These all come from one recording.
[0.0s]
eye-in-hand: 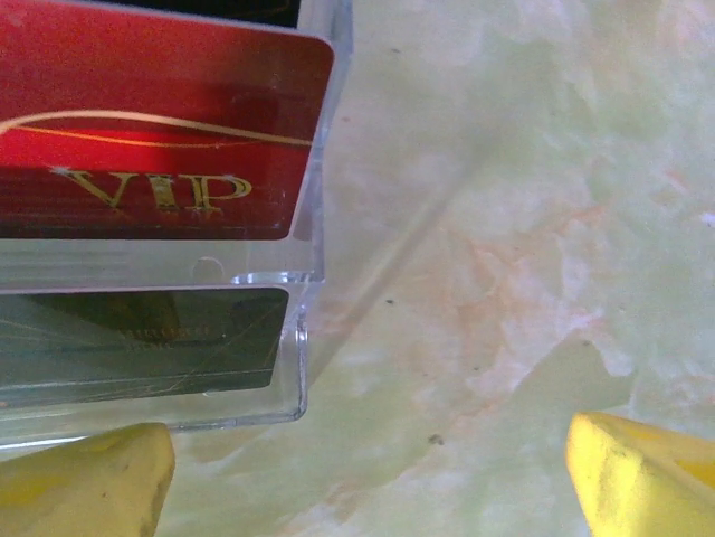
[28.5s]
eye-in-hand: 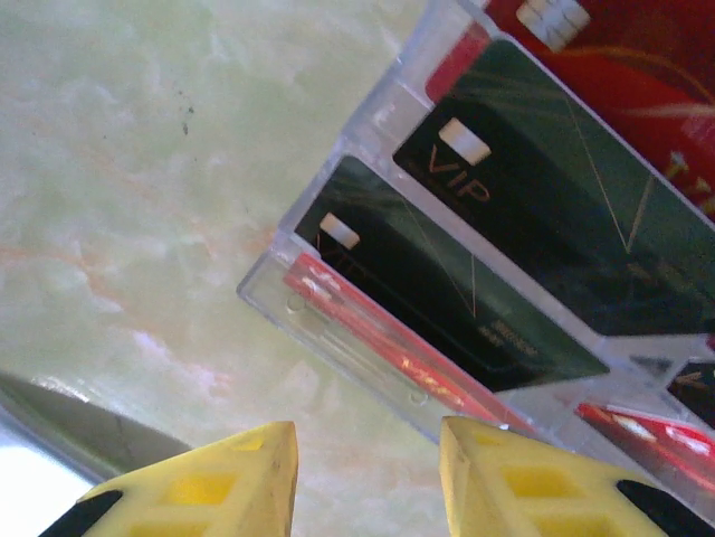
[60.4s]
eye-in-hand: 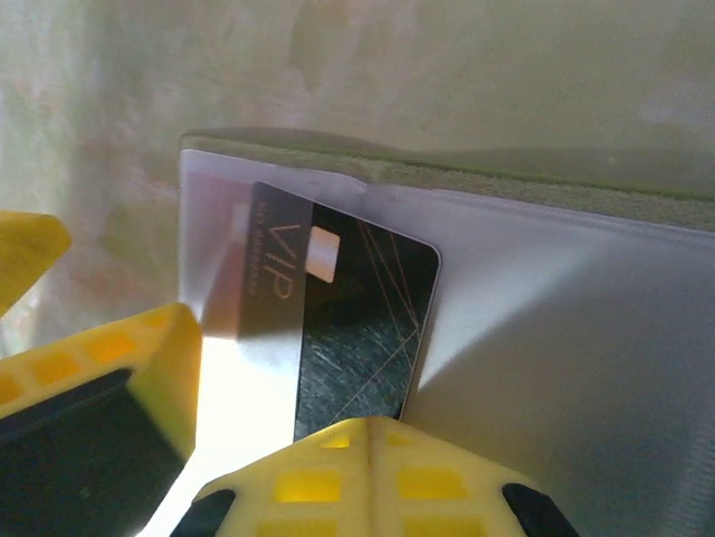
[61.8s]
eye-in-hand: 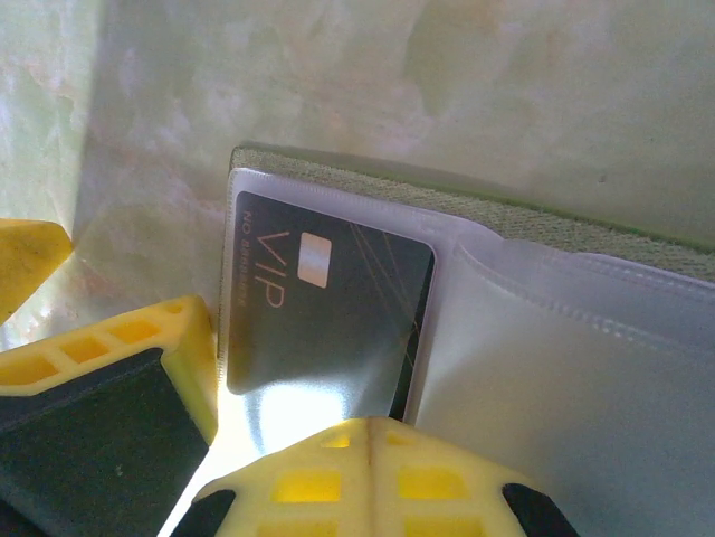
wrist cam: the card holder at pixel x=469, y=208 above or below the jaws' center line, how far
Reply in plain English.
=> 0.049 meters up relative to the gripper axis.
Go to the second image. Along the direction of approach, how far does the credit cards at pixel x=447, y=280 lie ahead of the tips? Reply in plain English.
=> About 0.034 meters.
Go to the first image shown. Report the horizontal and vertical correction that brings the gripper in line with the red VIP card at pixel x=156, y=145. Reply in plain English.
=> 0.030 meters to the left and 0.063 meters up, then it's aligned.
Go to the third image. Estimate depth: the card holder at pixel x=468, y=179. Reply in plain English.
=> Approximately 0.087 meters.
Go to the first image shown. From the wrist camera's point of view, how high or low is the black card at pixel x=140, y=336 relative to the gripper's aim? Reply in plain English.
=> Shift 0.031 meters up to line up.
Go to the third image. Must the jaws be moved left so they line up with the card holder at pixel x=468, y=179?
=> no
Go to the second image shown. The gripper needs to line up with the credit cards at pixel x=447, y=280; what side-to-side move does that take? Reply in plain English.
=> Just about 0.021 meters to the right.
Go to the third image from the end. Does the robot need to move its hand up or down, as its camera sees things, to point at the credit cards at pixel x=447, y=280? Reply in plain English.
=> Shift up.
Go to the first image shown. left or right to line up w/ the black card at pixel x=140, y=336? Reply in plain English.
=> The answer is left.
